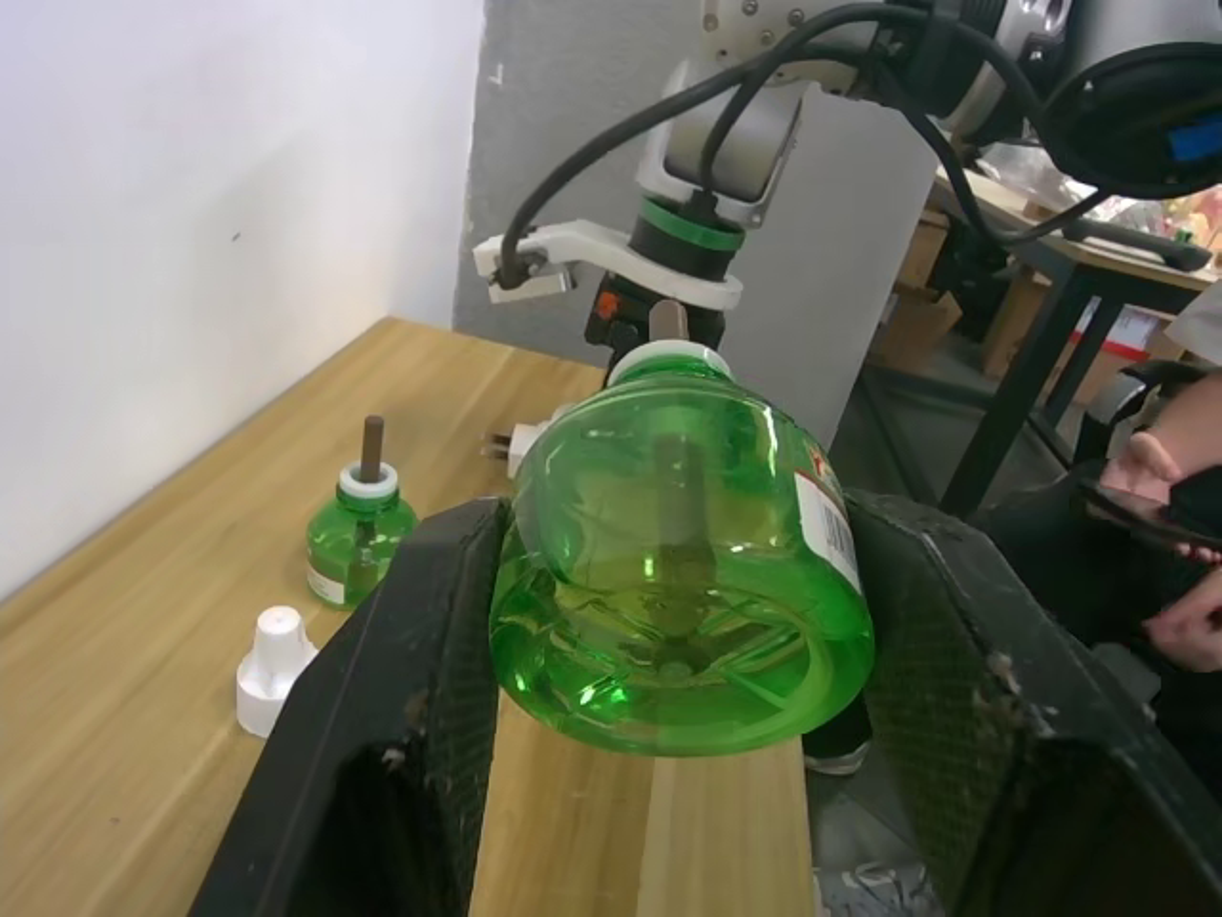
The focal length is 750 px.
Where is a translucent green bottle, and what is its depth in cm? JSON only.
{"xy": [680, 612], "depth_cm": 7.9}
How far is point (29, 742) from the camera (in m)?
0.215
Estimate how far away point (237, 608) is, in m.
0.273
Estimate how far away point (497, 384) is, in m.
0.471
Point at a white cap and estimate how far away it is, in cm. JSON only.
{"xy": [281, 654], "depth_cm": 22.7}
